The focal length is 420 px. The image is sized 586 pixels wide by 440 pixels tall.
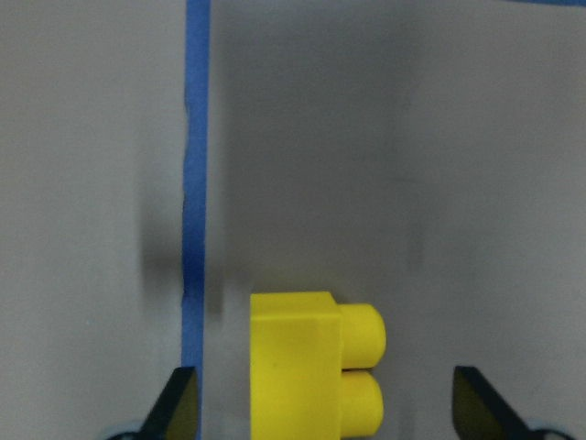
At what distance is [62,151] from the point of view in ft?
0.61

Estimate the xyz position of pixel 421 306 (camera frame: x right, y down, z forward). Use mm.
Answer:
(61, 41, 206)

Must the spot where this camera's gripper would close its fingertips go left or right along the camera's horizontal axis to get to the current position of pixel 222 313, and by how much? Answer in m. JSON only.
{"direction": "left", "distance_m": 0.047}

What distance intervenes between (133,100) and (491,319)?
197 mm

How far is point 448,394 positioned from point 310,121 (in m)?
0.15

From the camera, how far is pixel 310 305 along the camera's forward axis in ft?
0.59

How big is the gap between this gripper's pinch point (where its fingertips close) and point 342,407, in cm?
3.0

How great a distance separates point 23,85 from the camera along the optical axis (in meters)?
0.18

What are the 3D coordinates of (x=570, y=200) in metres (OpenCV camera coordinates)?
(0.134, -0.010, 0.205)

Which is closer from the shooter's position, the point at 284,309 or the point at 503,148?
the point at 284,309

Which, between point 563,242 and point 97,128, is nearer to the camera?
point 97,128

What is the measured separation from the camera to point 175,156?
189mm

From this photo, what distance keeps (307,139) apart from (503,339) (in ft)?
0.45

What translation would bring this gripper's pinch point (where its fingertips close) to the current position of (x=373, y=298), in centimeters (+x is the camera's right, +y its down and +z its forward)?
(2.5, -2.1, 4.3)

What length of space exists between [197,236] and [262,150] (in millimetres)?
49

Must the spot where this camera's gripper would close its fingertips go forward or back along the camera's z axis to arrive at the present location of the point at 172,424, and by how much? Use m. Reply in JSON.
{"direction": "back", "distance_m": 0.045}

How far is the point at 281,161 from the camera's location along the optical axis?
192 millimetres

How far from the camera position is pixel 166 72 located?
0.604 feet

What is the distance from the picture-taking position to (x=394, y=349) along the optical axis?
0.681ft

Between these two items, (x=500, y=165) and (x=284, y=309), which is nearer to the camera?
(x=284, y=309)

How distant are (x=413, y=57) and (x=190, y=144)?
0.11 m

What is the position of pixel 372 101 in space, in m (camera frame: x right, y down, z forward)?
(0.035, -0.055, 0.192)

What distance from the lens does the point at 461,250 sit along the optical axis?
0.669ft

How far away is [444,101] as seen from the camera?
0.639 ft

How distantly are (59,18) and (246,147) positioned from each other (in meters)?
0.09
